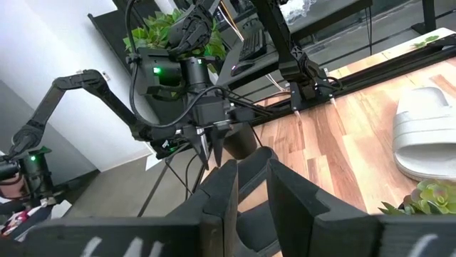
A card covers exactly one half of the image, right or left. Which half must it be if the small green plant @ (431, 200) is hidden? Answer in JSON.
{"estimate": "right"}

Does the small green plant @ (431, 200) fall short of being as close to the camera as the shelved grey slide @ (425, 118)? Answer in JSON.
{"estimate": "no"}

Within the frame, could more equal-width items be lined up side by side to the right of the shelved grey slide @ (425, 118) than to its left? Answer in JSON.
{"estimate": "no"}

